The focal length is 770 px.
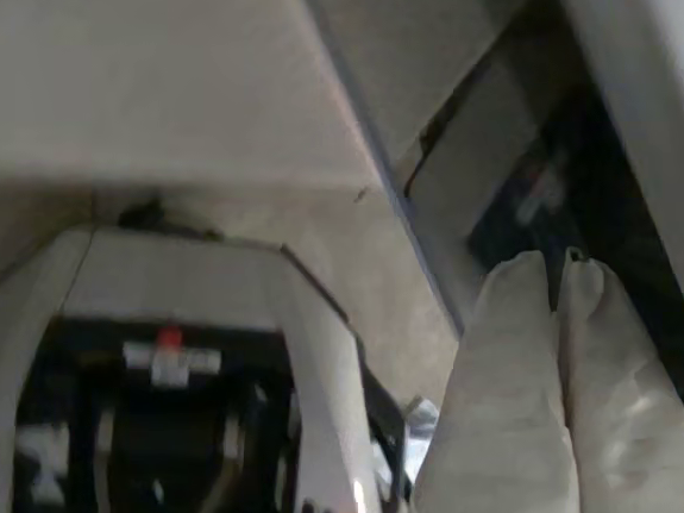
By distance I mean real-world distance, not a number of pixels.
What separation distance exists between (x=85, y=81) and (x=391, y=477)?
0.77 m

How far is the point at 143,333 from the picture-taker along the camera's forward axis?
3.100 ft

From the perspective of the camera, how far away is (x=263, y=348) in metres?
0.95

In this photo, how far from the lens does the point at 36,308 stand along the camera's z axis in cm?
95.1

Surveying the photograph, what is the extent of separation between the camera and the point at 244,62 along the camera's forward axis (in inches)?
13.71

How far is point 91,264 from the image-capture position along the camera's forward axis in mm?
954

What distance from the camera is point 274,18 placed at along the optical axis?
34.8 centimetres

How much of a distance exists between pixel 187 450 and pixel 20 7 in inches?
28.66

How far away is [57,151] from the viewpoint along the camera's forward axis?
34.7 centimetres

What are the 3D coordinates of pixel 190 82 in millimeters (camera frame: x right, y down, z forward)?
(-62, -73, 348)

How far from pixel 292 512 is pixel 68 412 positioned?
292mm

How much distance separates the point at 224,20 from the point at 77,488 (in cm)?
78.6

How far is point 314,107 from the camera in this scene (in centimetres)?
34.9

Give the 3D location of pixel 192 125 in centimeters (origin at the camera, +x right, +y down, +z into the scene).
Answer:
(-6.2, -5.5, 34.9)

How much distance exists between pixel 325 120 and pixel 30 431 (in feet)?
2.49

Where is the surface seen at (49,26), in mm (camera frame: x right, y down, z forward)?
(-116, -93, 346)

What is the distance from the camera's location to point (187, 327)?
94.7cm
